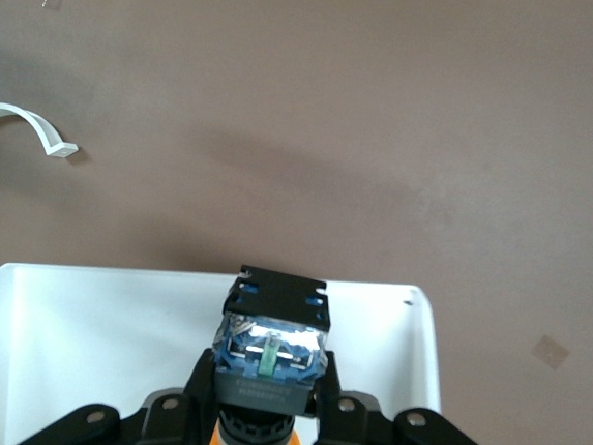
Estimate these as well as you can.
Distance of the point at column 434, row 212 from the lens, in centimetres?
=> 42.2 cm.
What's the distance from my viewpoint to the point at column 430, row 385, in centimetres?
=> 19.9 cm.
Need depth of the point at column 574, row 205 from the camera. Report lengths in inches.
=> 15.8 in.
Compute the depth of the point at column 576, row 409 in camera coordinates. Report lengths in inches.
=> 15.6 in.
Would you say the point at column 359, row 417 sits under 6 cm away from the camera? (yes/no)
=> No.
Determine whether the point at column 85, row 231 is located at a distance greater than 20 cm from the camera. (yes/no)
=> Yes.
